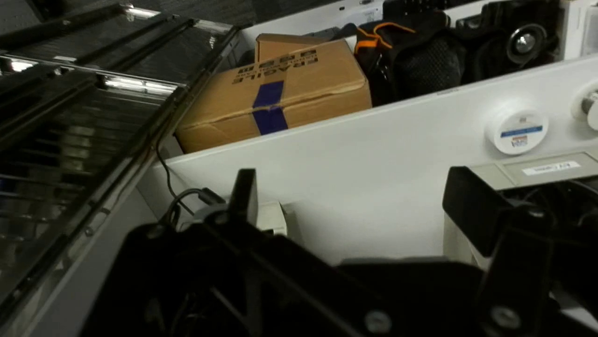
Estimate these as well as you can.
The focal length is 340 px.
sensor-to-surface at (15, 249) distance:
28cm
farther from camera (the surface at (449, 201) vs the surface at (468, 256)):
The surface at (468, 256)
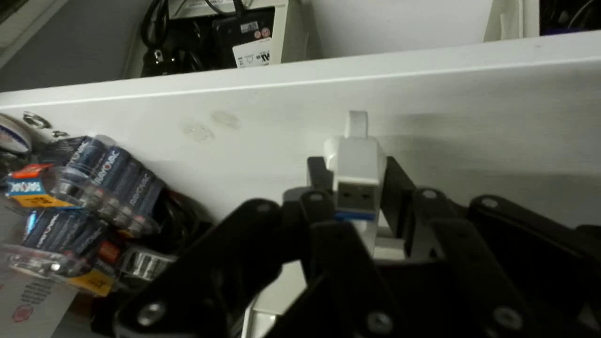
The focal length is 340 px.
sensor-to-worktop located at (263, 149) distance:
23cm
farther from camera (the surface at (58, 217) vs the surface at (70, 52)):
The surface at (70, 52)
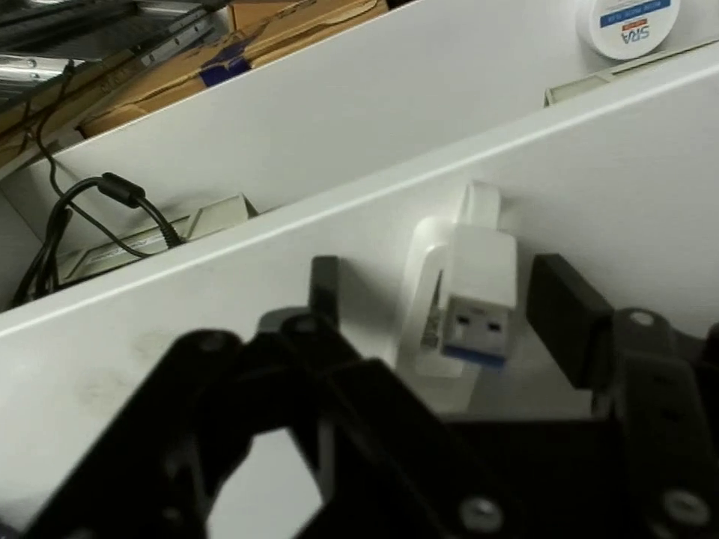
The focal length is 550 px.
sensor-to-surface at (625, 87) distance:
15cm
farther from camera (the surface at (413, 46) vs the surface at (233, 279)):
The surface at (413, 46)
